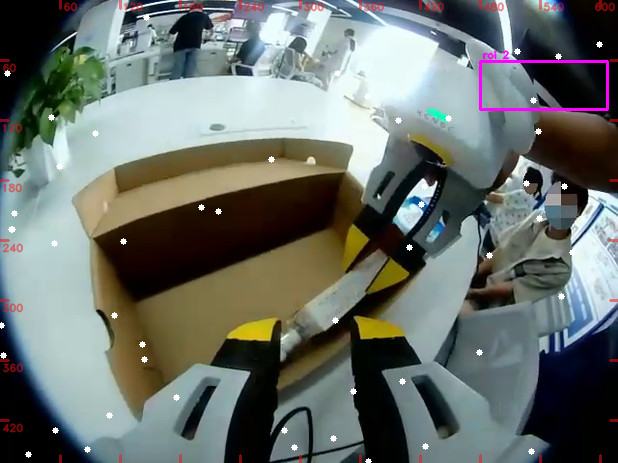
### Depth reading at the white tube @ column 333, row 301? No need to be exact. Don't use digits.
Six inches

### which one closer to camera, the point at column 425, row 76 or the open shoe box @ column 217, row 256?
The point at column 425, row 76

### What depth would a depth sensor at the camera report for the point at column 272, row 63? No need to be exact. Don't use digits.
Seventy-six inches

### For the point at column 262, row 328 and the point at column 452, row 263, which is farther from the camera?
The point at column 452, row 263

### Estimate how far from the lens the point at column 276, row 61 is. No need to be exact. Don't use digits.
Seventy-eight inches

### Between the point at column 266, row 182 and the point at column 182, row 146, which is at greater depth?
The point at column 182, row 146

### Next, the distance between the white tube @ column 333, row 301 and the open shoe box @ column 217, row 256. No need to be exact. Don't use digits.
Five inches

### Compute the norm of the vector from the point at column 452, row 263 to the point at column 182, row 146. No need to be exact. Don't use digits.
Twenty-four inches

